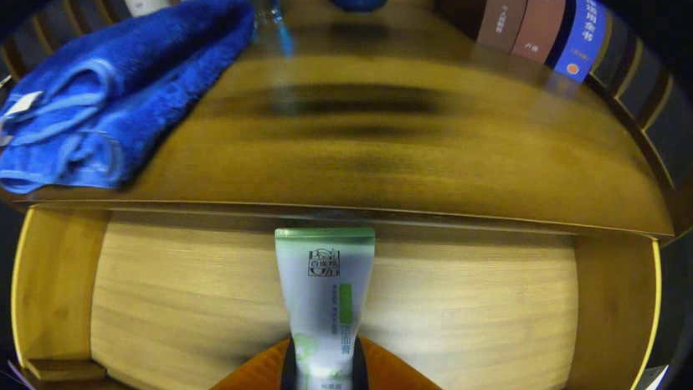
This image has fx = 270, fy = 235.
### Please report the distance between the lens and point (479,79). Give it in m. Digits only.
0.146

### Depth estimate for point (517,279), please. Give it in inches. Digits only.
7.3

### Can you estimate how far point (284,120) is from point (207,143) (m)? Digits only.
0.038

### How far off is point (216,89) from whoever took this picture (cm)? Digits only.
13.8

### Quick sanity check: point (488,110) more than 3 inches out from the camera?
Yes.

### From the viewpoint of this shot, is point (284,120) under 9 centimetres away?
No.

